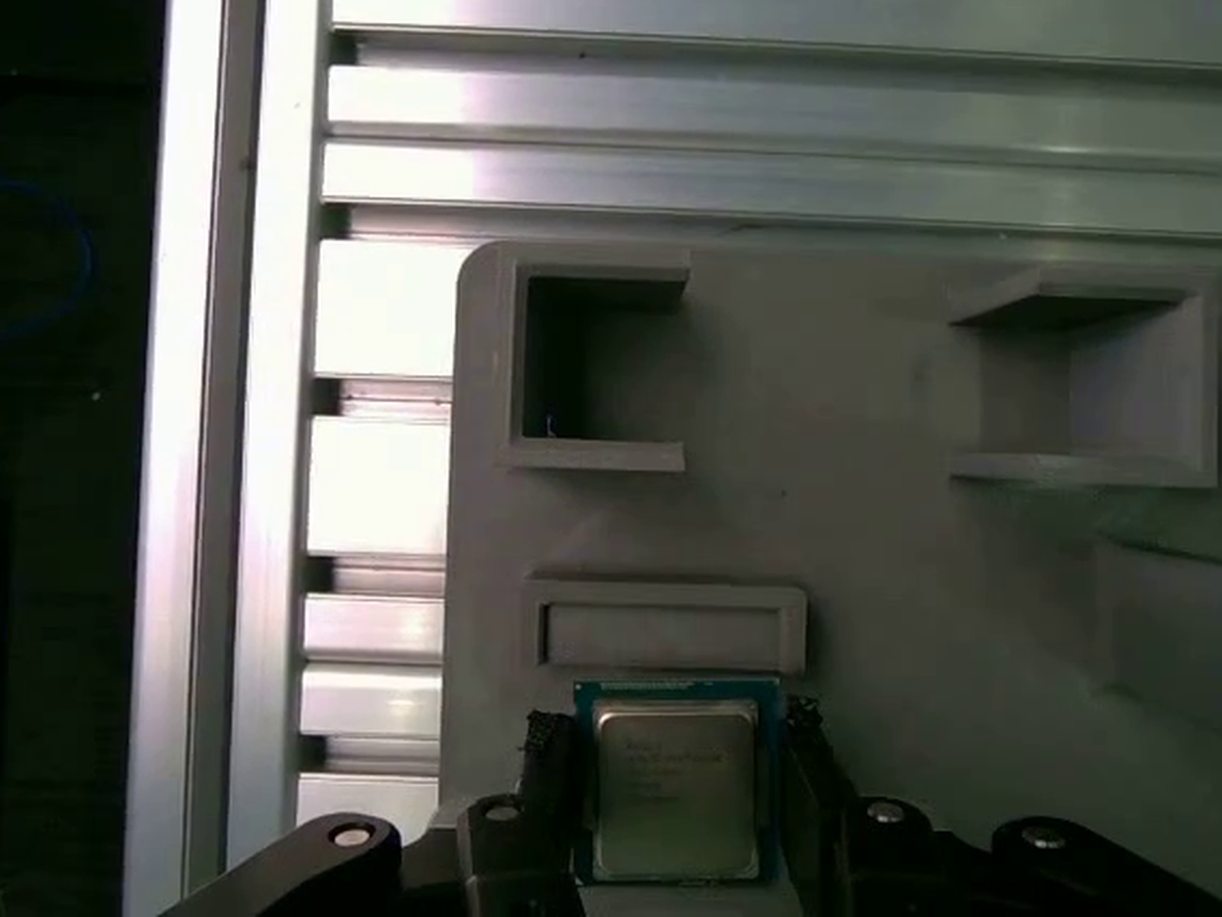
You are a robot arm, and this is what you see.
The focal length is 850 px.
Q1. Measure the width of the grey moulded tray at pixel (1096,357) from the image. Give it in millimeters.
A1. 46 millimetres

